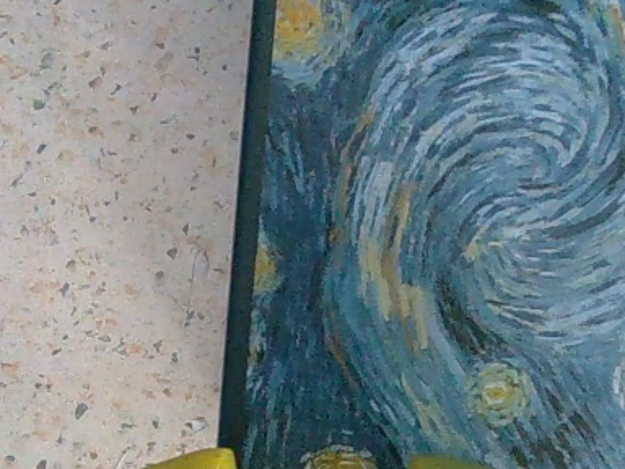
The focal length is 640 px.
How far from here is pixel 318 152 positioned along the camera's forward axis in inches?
3.60

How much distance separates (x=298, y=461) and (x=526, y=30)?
69 millimetres

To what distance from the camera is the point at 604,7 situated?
9.0 centimetres

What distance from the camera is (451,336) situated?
9.0 centimetres

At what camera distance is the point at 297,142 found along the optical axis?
9.2 cm

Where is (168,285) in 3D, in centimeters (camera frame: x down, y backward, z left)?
(1.4, -16.7, 3.8)

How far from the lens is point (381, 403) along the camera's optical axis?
0.091 metres

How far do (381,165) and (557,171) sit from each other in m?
0.025

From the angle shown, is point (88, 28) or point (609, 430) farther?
point (88, 28)

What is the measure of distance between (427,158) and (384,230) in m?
0.012

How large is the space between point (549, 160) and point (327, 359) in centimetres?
4.2

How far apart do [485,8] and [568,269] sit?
0.126 ft

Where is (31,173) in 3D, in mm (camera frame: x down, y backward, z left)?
(-16, -168, 74)

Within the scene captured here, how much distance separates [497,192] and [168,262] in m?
0.102

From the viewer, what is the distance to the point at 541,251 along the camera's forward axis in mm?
89

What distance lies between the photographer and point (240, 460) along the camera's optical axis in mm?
91

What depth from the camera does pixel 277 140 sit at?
0.092 meters

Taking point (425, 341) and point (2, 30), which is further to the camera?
point (2, 30)

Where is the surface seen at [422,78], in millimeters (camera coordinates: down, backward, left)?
(-22, -90, -15)

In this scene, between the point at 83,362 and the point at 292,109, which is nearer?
the point at 292,109

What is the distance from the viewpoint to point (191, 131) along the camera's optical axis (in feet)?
0.548
